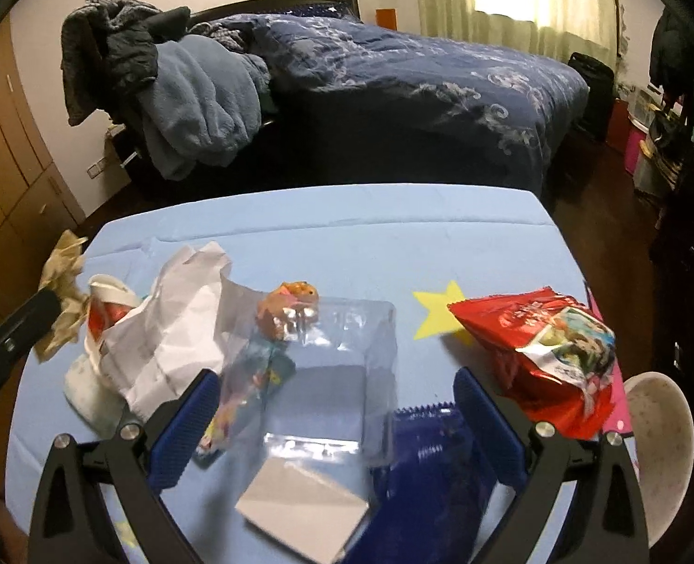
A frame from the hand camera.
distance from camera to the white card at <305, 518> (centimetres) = 8.8
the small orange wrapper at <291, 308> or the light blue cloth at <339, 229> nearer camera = small orange wrapper
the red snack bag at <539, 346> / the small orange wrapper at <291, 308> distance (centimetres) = 13.3
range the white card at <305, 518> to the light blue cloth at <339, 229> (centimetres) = 20.0
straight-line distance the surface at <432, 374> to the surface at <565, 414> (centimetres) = 7.7
